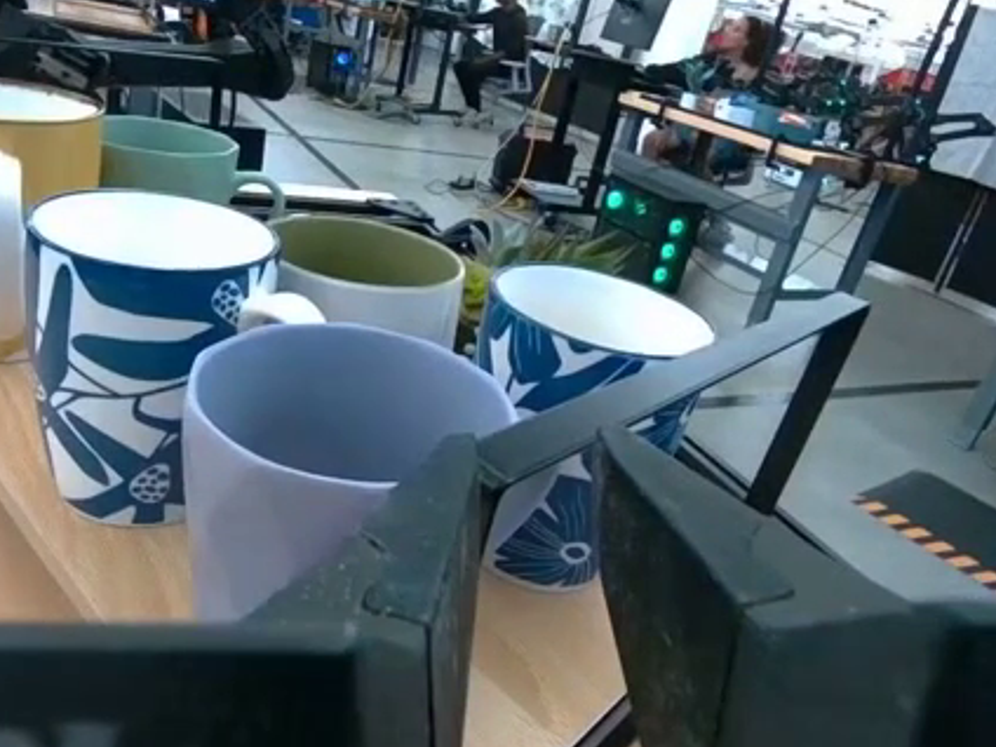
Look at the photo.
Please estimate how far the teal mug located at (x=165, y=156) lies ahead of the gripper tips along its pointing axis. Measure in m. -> 0.304 m or so.
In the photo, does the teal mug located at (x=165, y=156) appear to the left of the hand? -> Yes.
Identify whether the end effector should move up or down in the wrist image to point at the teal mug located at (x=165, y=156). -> Should be up.
